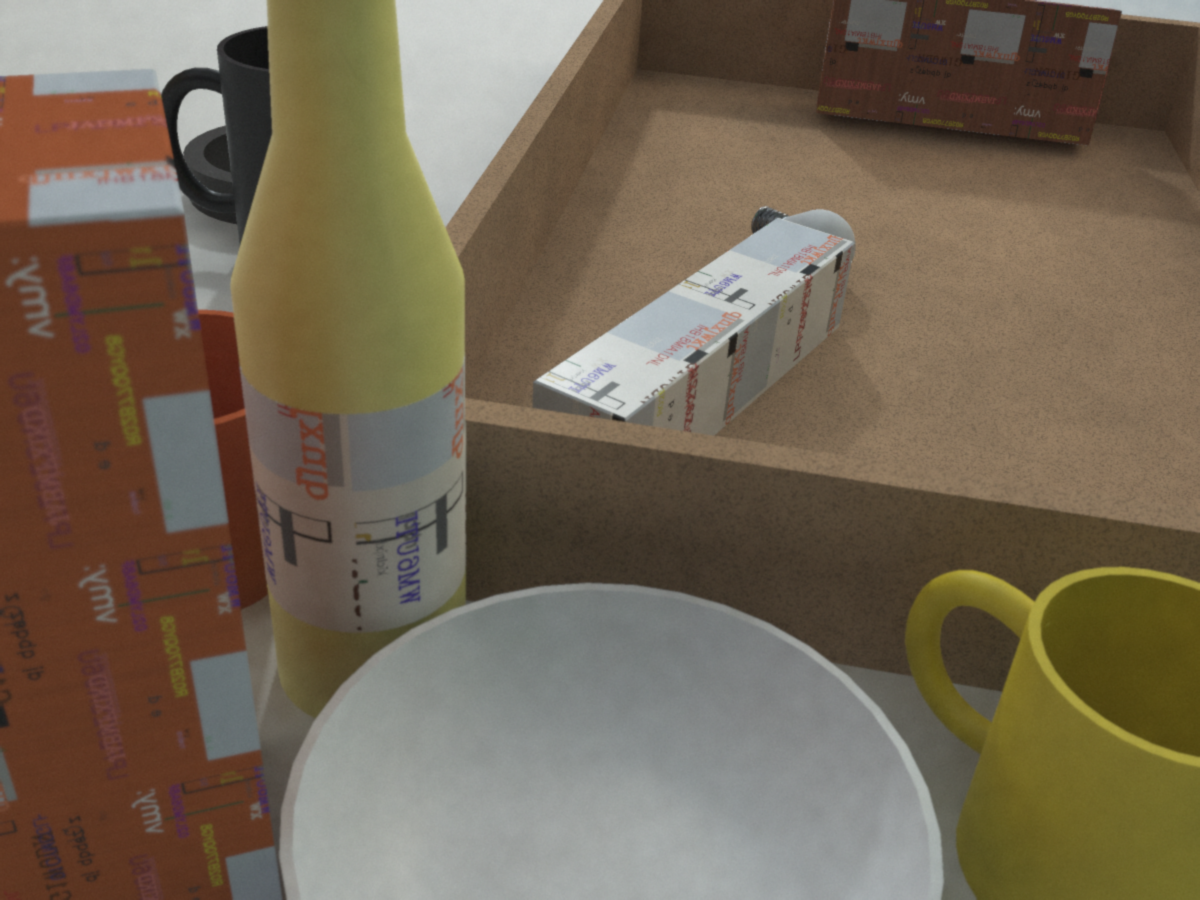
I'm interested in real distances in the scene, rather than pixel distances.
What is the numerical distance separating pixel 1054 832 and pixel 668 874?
101 mm

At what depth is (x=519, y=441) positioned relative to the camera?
385 mm

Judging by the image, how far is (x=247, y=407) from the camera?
0.329 m

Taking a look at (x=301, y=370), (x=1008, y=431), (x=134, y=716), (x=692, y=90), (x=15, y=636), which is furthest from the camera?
(x=692, y=90)

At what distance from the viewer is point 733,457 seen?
1.235ft

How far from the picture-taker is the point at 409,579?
13.75 inches

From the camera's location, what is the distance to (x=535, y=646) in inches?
14.77

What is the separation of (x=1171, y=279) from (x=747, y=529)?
0.400 metres

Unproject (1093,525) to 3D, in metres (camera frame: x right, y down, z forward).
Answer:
(0.146, 0.022, 0.364)

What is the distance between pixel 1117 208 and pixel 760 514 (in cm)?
47.5

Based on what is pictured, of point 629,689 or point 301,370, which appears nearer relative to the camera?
point 301,370

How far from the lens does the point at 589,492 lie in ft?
1.285

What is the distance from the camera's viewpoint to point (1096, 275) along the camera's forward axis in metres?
0.665

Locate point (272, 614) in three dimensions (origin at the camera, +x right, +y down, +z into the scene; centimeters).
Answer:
(-9.9, 5.0, 37.3)

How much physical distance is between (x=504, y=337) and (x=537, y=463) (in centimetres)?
19.3

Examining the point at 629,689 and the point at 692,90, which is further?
the point at 692,90

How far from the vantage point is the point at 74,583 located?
23.2 centimetres
